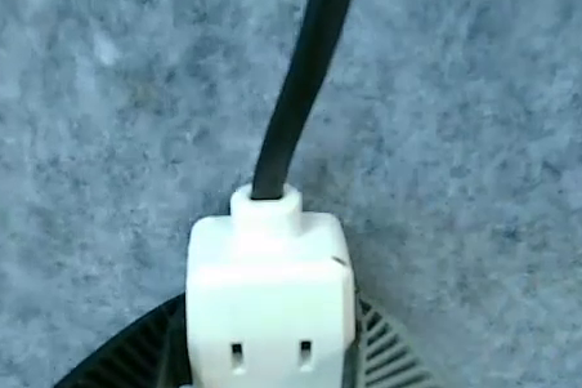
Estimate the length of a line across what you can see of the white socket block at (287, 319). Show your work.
Real size ≈ 3.0 cm
Edge pixels: (186, 323), (354, 317)
Apparent size = √((354 − 186)² + (323 − 317)²) = 168 px
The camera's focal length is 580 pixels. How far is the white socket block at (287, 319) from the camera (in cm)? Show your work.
Depth = focal length × real size ÷ apparent size = 580 × 3.0 ÷ 168 = 10.4 cm
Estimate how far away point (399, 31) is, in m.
0.104
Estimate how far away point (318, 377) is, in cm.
11.0
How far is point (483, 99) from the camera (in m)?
0.110
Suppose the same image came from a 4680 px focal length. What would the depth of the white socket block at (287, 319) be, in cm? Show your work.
Depth = focal length × real size ÷ apparent size = 4680 × 3.0 ÷ 168 = 83.6 cm
